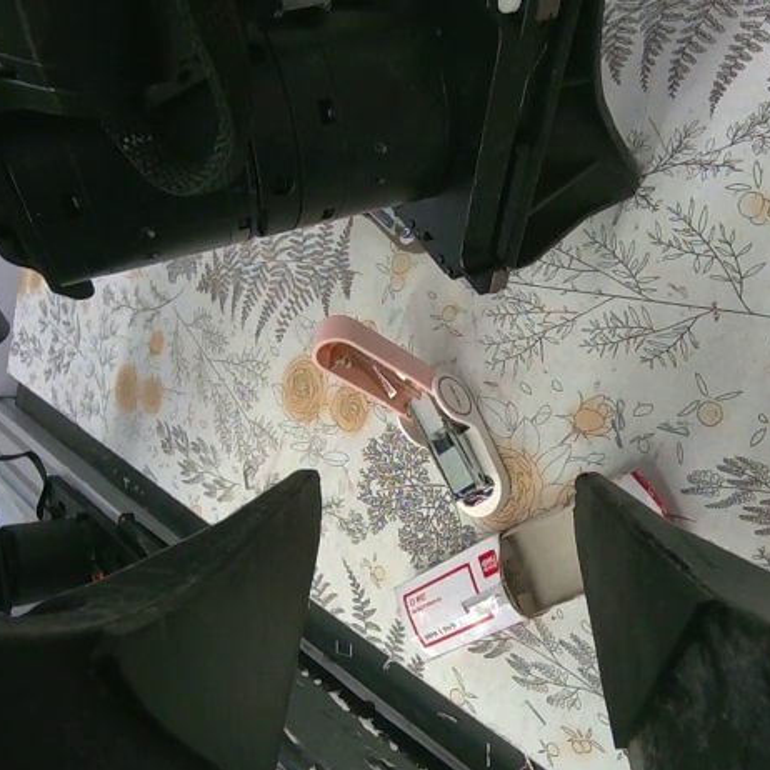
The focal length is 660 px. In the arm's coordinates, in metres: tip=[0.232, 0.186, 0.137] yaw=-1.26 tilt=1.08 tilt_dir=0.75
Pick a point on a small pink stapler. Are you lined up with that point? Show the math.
Small pink stapler: at (434, 407)
Going straight down, the gripper lands at: (662, 468)
Error right in the image ≈ -0.095 m
Error up in the image ≈ 0.026 m
Image right, in the arm's axes = (cos(yaw), sin(yaw)) = (cos(-1.26), sin(-1.26)) = (0.306, -0.952)
Image up, in the arm's axes = (-sin(yaw), cos(yaw)) = (0.952, 0.306)
Move = error right × image right + error up × image up = -0.095 × (0.306, -0.952) + 0.026 × (0.952, 0.306) = (-0.004, 0.098) m
Target = tip + move = (0.232, 0.186) + (-0.004, 0.098) = (0.228, 0.284) m
Distance to move = √((-0.004)² + 0.098²) = 0.098 m
Lined up (within 0.02 m)? 0.098 ≥ 0.02, so no
